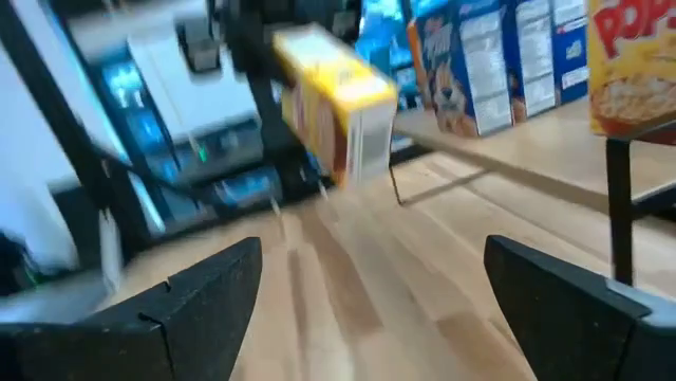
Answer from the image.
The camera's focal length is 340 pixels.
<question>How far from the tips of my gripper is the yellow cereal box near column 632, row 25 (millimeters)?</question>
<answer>The separation between the fingertips and the yellow cereal box near column 632, row 25 measures 215 millimeters.</answer>
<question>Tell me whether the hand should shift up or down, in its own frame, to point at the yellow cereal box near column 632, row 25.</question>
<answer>To aim directly at the yellow cereal box near column 632, row 25, the end effector must shift, in its own frame, up.</answer>
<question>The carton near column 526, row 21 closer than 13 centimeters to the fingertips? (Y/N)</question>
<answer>N</answer>
